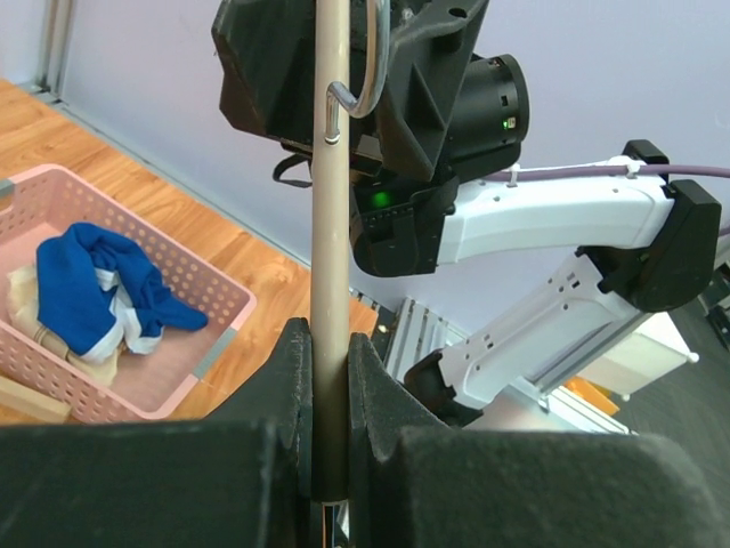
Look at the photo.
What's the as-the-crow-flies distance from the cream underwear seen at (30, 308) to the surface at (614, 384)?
2033 millimetres
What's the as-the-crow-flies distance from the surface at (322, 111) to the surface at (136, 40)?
794 millimetres
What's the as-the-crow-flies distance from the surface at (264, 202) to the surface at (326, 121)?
763 millimetres
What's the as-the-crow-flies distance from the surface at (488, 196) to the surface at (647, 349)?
1774 millimetres
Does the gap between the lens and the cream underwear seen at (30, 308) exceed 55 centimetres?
no
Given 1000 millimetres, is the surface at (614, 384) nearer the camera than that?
no
